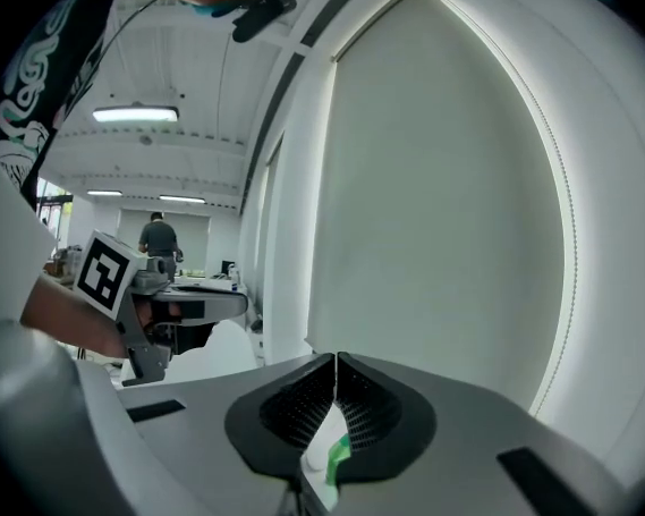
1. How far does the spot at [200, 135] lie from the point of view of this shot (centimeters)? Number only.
230
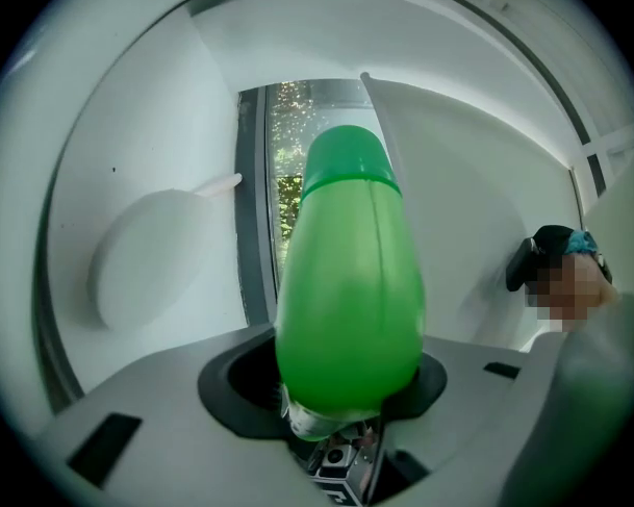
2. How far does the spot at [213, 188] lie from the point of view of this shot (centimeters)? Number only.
24
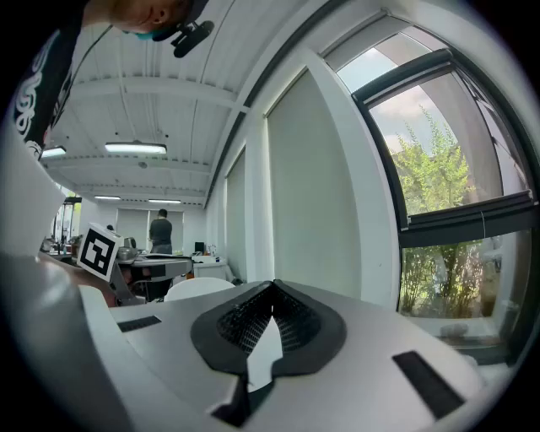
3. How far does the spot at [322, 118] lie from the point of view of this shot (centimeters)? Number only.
72
